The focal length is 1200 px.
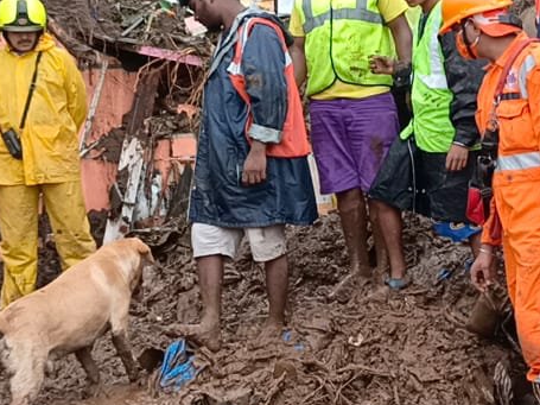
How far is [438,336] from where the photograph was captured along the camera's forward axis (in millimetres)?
6078

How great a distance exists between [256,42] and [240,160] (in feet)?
2.10

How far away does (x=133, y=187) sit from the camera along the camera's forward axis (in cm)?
862

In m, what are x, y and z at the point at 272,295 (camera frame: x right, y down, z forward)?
(0.01, 0.50, 6.48)

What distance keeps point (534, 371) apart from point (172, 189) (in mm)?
4159

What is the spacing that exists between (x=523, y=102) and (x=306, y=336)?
6.62ft

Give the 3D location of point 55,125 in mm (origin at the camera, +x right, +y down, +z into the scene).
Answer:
(-1308, -471, 7310)

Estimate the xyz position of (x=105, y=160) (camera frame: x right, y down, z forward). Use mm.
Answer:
(-1203, -304, 8758)

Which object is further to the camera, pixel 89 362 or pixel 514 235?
pixel 89 362

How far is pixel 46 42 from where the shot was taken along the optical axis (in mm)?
7448

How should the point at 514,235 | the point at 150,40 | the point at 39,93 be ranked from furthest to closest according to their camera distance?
the point at 150,40 > the point at 39,93 > the point at 514,235

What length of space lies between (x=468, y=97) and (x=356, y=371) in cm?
145

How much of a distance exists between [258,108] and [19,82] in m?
1.80

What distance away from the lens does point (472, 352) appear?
595 centimetres

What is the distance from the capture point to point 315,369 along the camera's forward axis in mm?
6036

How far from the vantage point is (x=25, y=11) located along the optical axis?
7248 mm

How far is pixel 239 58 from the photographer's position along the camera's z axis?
629 cm

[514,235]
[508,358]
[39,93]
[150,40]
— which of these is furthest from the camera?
[150,40]

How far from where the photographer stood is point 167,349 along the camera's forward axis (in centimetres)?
641

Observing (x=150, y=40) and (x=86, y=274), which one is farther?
(x=150, y=40)

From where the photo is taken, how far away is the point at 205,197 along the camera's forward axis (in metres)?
6.46

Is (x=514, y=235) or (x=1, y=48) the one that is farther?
(x=1, y=48)

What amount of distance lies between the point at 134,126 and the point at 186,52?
26.7 inches
